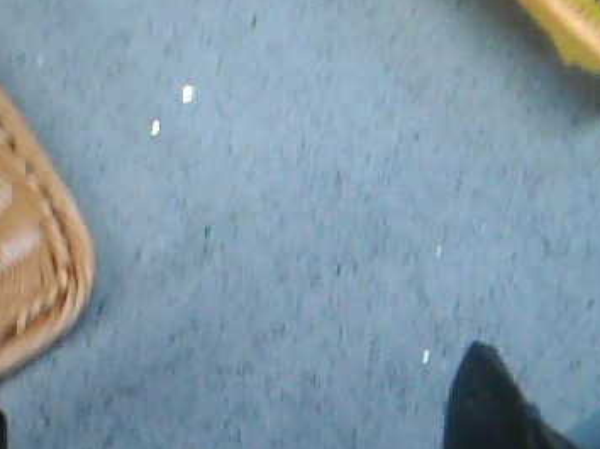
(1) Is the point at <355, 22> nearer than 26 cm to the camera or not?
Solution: No
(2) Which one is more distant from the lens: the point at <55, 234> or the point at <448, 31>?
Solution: The point at <448, 31>
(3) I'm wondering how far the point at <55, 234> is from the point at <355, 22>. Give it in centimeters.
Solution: 20.5 cm
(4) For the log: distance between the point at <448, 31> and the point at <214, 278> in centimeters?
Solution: 17.8 cm
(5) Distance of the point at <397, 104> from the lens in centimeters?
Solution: 41.3 cm
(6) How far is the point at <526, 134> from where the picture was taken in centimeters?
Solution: 41.5 cm
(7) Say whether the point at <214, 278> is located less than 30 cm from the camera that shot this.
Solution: No
